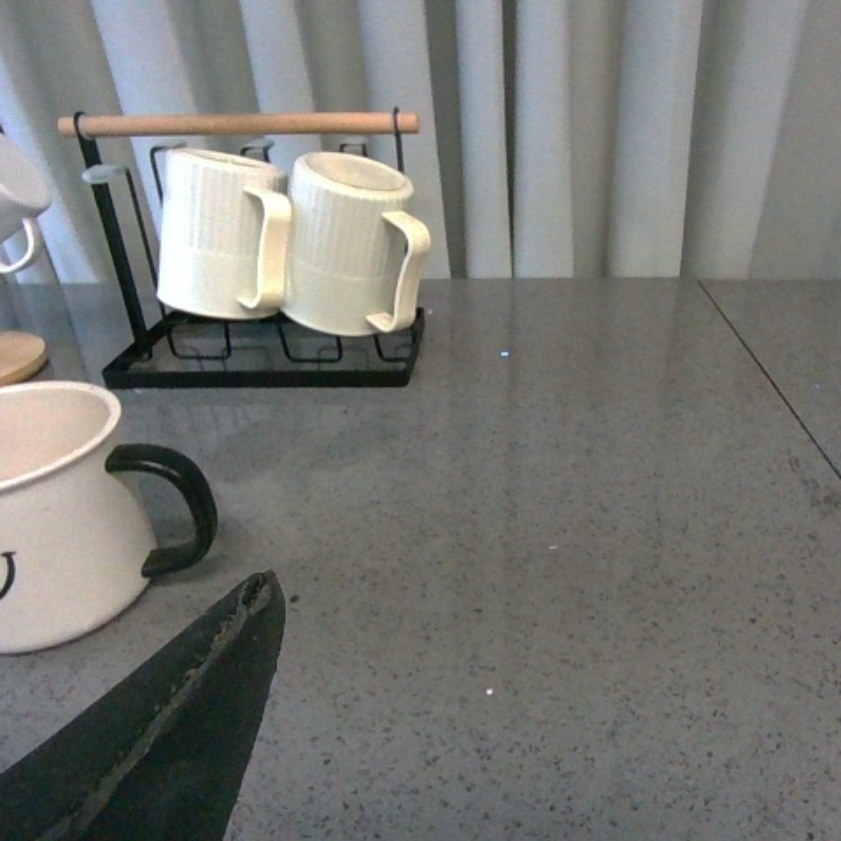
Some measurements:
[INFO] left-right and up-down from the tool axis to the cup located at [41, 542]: left by 18.1 cm, then down by 10.2 cm
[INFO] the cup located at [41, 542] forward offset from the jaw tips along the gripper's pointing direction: 13.3 cm
